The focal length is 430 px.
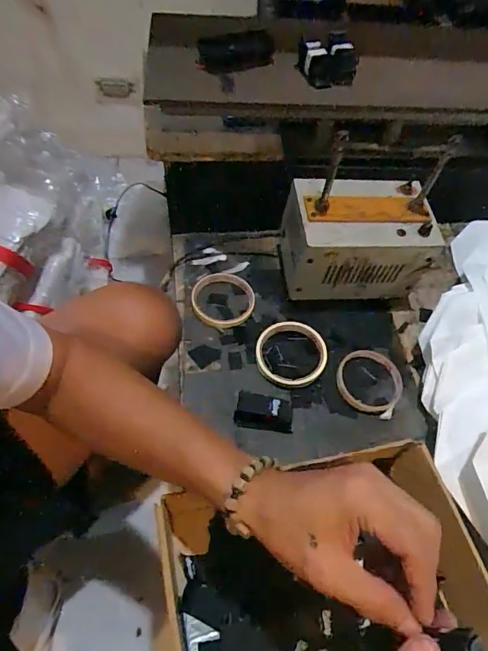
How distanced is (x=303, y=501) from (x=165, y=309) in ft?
1.068

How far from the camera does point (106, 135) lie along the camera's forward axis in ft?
4.512

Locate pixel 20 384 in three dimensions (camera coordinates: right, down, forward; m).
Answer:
(-0.181, 0.048, 0.348)

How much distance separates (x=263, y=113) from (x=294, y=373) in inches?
14.65

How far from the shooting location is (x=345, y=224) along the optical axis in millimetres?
527

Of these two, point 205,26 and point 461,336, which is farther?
point 205,26

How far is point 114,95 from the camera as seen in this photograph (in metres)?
1.216

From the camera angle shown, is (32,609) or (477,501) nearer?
(477,501)

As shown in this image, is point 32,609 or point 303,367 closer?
point 303,367

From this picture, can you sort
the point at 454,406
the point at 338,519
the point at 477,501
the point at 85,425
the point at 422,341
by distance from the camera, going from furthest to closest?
1. the point at 422,341
2. the point at 454,406
3. the point at 477,501
4. the point at 85,425
5. the point at 338,519

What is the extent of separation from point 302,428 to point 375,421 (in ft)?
0.296

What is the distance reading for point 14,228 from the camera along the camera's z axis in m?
0.729

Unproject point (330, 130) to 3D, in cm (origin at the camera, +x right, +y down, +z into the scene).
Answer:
(12.8, -28.7, 63.7)

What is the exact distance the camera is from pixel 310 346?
55.1 cm

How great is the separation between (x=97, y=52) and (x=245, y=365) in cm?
101.9

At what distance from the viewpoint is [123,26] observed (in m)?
0.987

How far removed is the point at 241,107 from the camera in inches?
24.19

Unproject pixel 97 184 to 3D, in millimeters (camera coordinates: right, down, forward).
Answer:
(-404, -388, 1197)

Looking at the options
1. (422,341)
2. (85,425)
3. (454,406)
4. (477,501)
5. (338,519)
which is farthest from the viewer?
(422,341)

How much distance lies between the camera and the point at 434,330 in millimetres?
540

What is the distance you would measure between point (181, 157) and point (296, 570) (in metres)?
0.659

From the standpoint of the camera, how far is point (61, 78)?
50.25 inches

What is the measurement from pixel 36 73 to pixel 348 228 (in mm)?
1260
